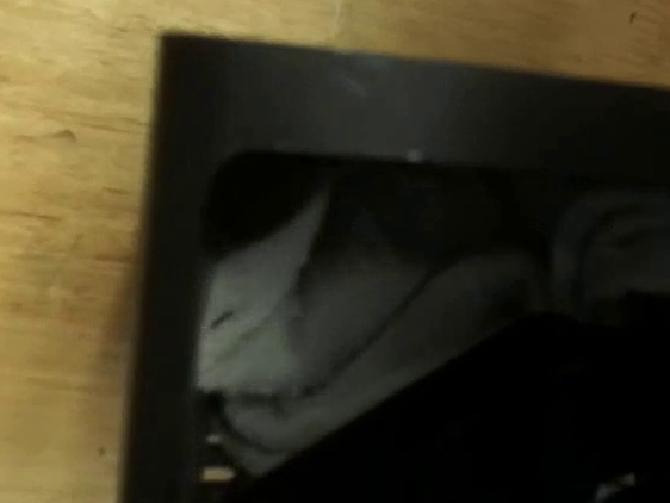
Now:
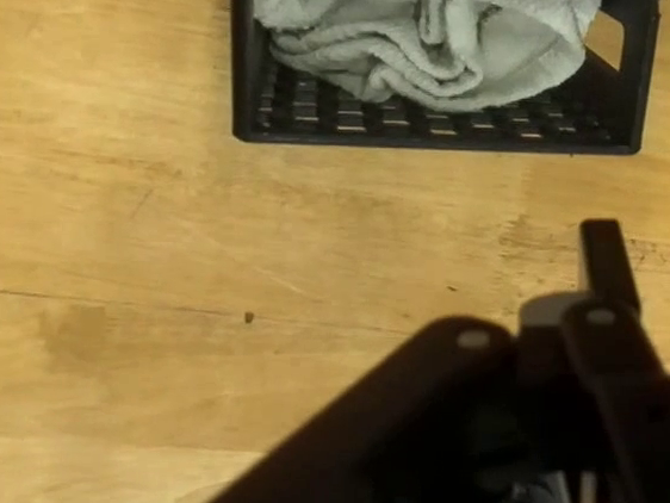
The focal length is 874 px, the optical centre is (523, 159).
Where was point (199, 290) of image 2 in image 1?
out of view
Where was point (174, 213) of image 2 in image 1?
out of view
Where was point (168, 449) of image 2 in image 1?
out of view
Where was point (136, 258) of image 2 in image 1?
out of view
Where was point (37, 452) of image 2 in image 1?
out of view
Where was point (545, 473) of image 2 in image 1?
on the gripper
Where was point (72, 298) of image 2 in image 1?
out of view
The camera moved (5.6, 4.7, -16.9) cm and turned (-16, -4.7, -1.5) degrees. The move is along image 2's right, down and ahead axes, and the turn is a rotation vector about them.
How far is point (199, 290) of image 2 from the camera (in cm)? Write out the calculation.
In image 1: out of view, so can't triangulate
Depth ≈ 42.3 cm
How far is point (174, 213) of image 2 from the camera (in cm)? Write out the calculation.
In image 1: out of view, so can't triangulate
Depth ≈ 40.8 cm
